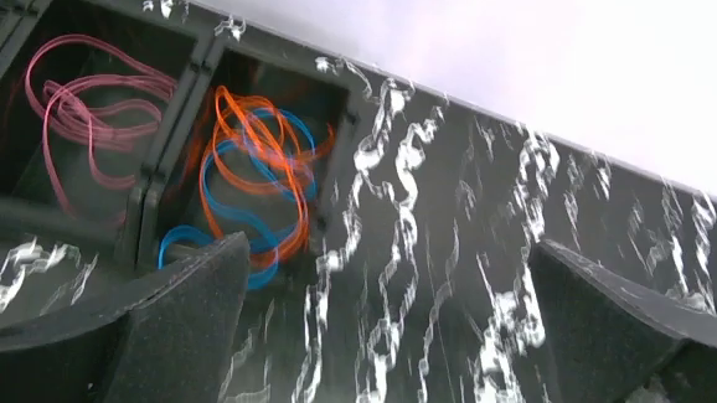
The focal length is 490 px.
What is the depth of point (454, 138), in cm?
49.0
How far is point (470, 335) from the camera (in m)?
0.427
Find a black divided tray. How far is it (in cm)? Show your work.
Pixel: (58, 11)
Opposite edges: (41, 231), (118, 5)
Span in the image = sqrt((118 - 41)^2 + (231 - 5)^2) = 239 px
True span ≈ 17.2 cm
Distance from the camera = focal length * true span / span in the image = 490 * 17.2 / 239 = 35.3 cm
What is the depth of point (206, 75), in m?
0.355
